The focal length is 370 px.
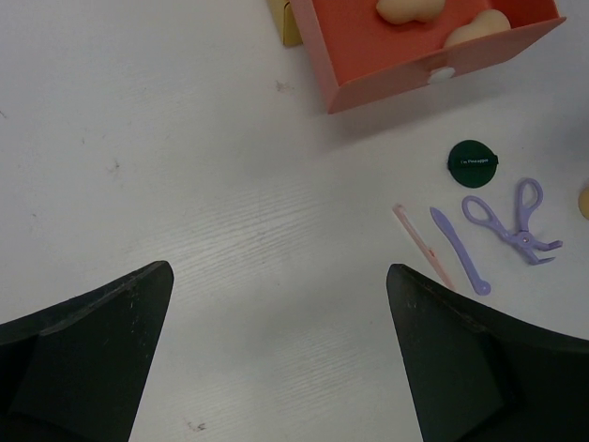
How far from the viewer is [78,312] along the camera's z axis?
8.9 centimetres

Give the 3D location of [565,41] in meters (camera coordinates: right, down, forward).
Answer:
(0.309, -0.205, 0.420)

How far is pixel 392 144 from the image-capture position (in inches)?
15.48

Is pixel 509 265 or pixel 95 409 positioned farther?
pixel 509 265

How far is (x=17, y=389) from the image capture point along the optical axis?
66 millimetres

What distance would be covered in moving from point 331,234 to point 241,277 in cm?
10.1

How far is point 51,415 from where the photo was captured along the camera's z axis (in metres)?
0.08

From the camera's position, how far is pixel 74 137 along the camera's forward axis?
377mm

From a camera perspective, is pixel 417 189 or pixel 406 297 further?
pixel 417 189

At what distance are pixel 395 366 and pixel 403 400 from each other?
0.03 m

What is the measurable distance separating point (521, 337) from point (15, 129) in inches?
18.33

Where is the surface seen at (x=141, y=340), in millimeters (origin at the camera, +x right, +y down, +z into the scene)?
(-51, 40, 120)

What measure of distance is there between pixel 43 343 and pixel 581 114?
52.2 cm

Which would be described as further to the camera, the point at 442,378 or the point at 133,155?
the point at 133,155

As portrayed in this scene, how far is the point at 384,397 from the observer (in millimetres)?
360

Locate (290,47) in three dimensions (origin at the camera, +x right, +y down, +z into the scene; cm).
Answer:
(-0.5, -18.9, 40.1)

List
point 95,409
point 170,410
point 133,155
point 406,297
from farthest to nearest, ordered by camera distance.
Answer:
point 133,155
point 170,410
point 406,297
point 95,409

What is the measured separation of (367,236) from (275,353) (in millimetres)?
150

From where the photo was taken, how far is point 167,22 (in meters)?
0.40

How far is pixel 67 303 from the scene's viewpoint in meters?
0.10

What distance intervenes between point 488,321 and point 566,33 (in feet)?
1.61

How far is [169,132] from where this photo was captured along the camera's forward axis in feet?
1.25

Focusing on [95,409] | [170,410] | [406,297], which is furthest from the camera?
[170,410]
